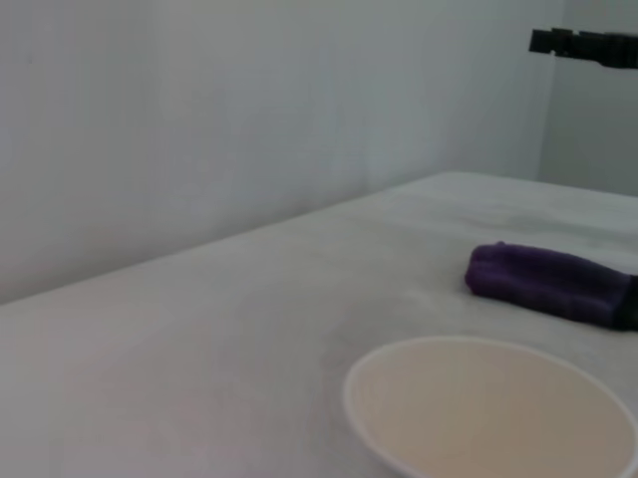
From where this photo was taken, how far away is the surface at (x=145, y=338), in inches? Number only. 14.6
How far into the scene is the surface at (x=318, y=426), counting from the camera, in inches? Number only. 11.4
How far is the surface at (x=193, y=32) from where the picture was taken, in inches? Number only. 18.9
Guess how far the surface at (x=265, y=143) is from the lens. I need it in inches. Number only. 22.5
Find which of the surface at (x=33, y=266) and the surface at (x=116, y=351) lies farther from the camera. surface at (x=33, y=266)
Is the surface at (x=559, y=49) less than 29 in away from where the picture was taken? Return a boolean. True
